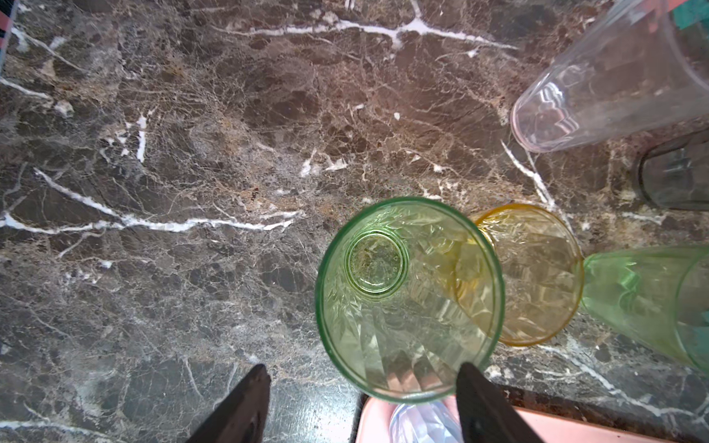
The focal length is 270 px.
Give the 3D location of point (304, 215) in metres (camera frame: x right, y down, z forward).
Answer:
(-0.046, -0.005, 0.257)

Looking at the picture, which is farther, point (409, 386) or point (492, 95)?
point (492, 95)

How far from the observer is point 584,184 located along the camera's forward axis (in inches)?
10.61

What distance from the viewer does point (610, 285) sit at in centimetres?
22.2

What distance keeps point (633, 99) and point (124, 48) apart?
1.290ft

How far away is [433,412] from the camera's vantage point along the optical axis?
0.820 feet

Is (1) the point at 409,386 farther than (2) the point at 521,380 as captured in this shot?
No

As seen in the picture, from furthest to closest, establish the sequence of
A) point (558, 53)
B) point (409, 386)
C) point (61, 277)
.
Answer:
point (558, 53), point (61, 277), point (409, 386)

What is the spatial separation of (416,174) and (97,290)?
11.88 inches

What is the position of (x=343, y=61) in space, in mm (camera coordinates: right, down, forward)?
(-11, -142, 263)

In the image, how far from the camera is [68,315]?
0.246 m

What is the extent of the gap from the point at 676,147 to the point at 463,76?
0.192 m

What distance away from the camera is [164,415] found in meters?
0.246

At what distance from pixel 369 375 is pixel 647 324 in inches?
8.39

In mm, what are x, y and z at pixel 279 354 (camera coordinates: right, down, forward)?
(-68, 113, 252)

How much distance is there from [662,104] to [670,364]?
0.267m

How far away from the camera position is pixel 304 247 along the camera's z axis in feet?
0.840

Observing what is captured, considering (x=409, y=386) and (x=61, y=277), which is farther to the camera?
(x=61, y=277)

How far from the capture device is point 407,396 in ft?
0.386

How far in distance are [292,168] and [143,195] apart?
13.4 cm

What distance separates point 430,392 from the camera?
0.119 m

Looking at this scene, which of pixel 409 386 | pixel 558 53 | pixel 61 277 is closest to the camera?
pixel 409 386

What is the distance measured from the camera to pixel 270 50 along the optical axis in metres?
0.260
